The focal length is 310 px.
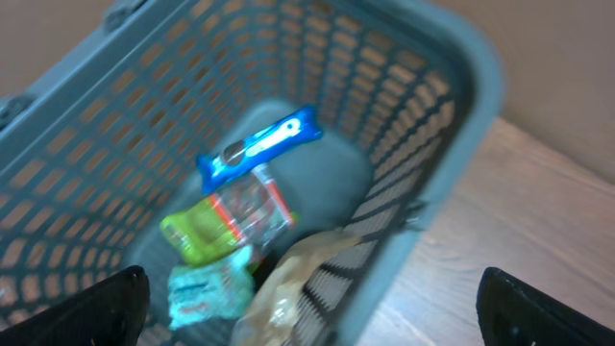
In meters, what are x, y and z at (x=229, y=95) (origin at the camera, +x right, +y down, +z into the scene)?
(-0.114, -0.112, 0.446)

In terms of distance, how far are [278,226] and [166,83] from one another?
234 millimetres

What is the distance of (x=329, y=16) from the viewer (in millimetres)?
307

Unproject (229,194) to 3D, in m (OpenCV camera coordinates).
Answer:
(-0.117, 0.030, 0.456)

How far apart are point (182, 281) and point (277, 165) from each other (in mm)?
208

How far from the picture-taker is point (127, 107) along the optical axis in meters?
0.305

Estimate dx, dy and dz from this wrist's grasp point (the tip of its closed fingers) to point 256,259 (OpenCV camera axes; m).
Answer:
(-0.071, 0.082, 0.330)

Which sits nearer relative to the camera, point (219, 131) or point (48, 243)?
point (48, 243)

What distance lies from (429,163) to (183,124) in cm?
30.1

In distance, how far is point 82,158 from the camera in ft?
0.975

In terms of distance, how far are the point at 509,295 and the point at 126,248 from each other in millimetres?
488

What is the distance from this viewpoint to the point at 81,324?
0.067 m

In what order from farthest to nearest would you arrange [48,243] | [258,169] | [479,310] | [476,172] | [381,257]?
[476,172]
[258,169]
[48,243]
[381,257]
[479,310]

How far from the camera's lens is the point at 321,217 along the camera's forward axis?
1.513 feet

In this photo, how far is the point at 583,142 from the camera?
0.493 metres

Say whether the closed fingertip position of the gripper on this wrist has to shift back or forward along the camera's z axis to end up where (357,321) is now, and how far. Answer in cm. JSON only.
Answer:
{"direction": "forward", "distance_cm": 9.4}

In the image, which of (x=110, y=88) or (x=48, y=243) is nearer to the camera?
(x=110, y=88)

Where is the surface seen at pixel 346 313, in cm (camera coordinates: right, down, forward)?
(2.3, 8.5, 19.0)

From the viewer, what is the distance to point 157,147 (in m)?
0.378

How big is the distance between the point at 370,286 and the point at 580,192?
0.516 metres

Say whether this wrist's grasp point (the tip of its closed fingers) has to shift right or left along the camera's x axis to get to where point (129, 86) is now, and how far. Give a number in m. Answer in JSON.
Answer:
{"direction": "left", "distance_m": 0.170}

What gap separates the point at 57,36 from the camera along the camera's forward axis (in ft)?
1.654

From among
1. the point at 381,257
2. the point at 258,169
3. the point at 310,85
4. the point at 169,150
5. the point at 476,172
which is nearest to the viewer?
the point at 381,257

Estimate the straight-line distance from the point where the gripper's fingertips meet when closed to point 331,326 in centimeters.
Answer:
12.1

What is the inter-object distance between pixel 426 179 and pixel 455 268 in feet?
1.031

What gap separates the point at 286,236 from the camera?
0.453 m

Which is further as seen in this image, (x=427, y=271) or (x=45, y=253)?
(x=427, y=271)
